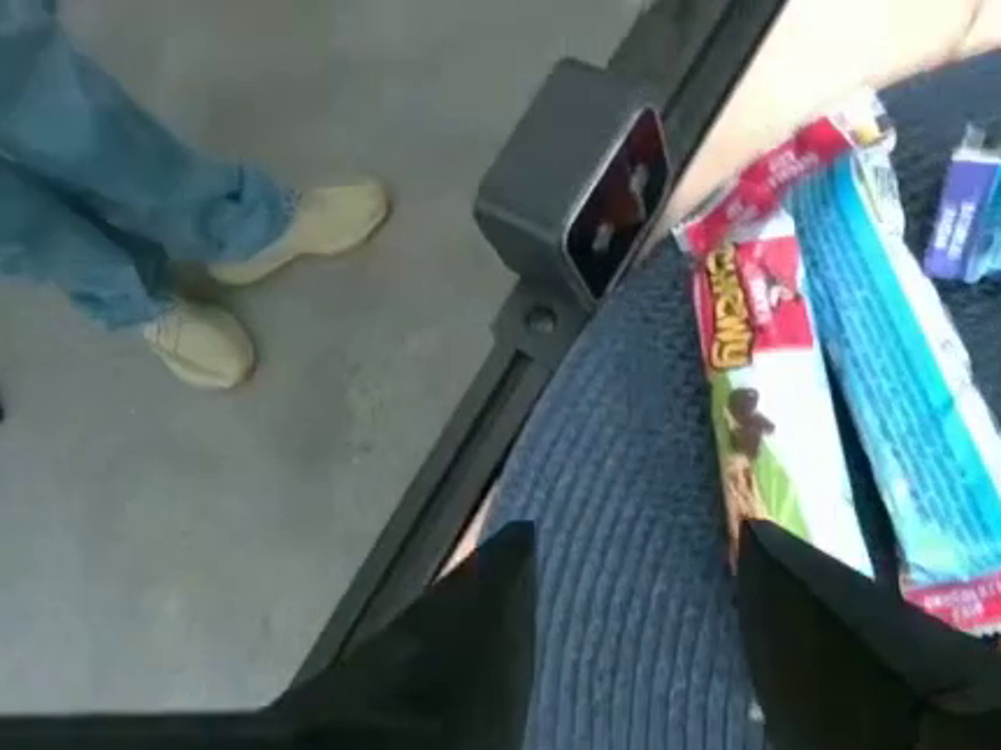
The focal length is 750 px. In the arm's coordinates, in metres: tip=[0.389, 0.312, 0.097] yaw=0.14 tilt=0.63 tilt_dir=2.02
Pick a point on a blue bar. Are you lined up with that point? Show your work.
Blue bar: at (925, 419)
Spot straight below the gripper: (675, 573)
Error right in the picture ~ 0.060 m
Error up in the picture ~ 0.034 m
Picture right, in the arm's axes = (cos(yaw), sin(yaw)) = (cos(0.14), sin(0.14)) = (0.990, 0.140)
Picture up, in the arm's axes = (-sin(yaw), cos(yaw)) = (-0.140, 0.990)
Move = error right * picture right + error up * picture up = 0.060 * (0.990, 0.140) + 0.034 * (-0.140, 0.990) = (0.055, 0.042) m
Goal = tip + move = (0.389, 0.312) + (0.055, 0.042) = (0.444, 0.354) m
Distance to move = sqrt(0.055**2 + 0.042**2) = 0.069 m
Lined up (within 0.02 m)? 0.069 >= 0.02, so no
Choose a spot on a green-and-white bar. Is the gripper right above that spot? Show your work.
Green-and-white bar: at (762, 395)
Spot straight below the gripper: (675, 573)
Error right in the picture ~ 0.024 m
Error up in the picture ~ 0.040 m
Picture right, in the arm's axes = (cos(yaw), sin(yaw)) = (cos(0.14), sin(0.14)) = (0.990, 0.140)
Picture up, in the arm's axes = (-sin(yaw), cos(yaw)) = (-0.140, 0.990)
Move = error right * picture right + error up * picture up = 0.024 * (0.990, 0.140) + 0.040 * (-0.140, 0.990) = (0.018, 0.043) m
Goal = tip + move = (0.389, 0.312) + (0.018, 0.043) = (0.407, 0.355) m
Distance to move = sqrt(0.018**2 + 0.043**2) = 0.047 m
Lined up (within 0.02 m)? 0.047 >= 0.02, so no
